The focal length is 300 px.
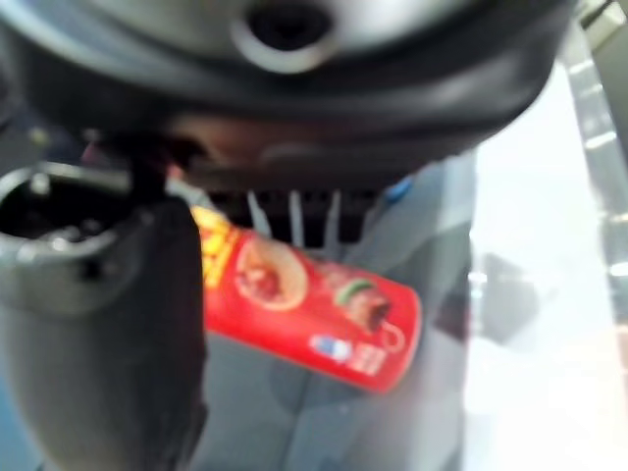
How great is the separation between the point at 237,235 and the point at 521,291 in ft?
0.363

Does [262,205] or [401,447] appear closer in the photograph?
[262,205]

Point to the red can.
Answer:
[306, 307]

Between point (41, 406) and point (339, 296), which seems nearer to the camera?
point (41, 406)

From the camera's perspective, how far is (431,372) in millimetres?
124

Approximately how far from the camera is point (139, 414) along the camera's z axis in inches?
2.79

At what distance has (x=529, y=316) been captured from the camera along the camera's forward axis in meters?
0.107

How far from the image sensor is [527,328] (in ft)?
0.344

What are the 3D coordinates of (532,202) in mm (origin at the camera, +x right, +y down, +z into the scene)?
(94, -18, 127)

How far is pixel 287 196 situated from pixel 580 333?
112 millimetres

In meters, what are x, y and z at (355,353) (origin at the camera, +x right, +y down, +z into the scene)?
(0.017, 0.043, 0.117)

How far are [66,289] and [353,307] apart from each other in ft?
0.293

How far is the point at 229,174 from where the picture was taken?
69 mm

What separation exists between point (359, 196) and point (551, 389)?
87 millimetres

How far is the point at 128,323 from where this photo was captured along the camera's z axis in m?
0.061

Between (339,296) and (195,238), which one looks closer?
(195,238)

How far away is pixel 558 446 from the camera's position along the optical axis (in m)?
0.087

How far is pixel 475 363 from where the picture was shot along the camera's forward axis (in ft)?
0.339
